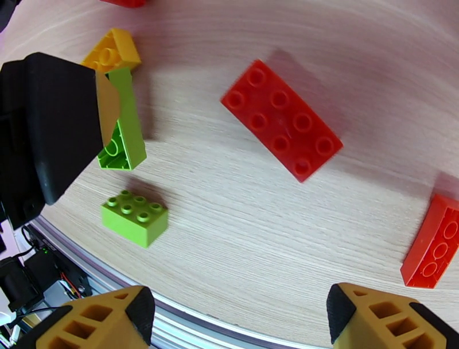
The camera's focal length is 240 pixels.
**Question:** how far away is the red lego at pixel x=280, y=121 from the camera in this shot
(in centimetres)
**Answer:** 11.8 centimetres, roughly.

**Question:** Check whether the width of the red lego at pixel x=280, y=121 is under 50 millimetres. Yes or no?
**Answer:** Yes

